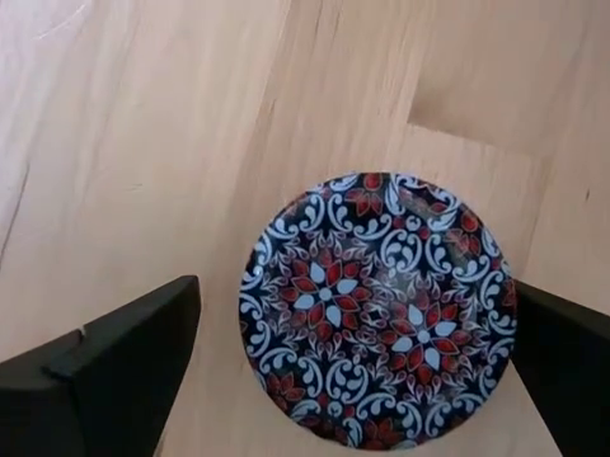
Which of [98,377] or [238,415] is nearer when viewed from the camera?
[98,377]

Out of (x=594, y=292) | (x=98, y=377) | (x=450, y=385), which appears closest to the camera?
(x=98, y=377)

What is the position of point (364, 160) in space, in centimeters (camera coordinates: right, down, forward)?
(1.9, -2.2, 13.1)

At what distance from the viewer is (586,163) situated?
5.00 inches

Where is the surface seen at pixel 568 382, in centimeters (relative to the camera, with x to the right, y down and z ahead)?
(5.2, 3.1, 8.0)

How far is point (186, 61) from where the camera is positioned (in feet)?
0.443

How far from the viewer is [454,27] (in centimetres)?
13.1

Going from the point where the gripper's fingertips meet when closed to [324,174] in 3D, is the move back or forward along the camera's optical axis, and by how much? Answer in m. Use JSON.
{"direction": "forward", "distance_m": 0.022}

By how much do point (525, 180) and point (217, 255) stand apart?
0.327 ft

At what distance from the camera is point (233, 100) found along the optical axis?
13.4 centimetres

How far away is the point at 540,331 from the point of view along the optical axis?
88 millimetres

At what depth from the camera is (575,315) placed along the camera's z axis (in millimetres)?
82

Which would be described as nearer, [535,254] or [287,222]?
[287,222]

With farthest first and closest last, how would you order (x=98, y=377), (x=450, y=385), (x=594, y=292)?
(x=594, y=292) → (x=450, y=385) → (x=98, y=377)

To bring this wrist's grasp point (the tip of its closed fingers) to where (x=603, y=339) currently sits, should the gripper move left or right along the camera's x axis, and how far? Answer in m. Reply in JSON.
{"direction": "right", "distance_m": 0.040}

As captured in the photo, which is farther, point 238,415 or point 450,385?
point 238,415

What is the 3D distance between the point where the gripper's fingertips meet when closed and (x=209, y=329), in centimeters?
5.0

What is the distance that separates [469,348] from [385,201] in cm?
3.6

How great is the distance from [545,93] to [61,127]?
0.157 m

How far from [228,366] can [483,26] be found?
0.445 ft

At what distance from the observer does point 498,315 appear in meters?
0.088

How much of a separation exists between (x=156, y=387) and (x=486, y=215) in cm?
10.4

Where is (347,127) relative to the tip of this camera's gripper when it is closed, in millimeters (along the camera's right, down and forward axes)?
(1, -50, 22)

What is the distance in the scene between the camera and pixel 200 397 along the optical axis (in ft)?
0.427

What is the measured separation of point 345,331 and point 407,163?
6.4cm

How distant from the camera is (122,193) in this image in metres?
0.134

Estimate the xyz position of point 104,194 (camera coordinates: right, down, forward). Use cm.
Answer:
(-6.5, -1.1, 13.5)
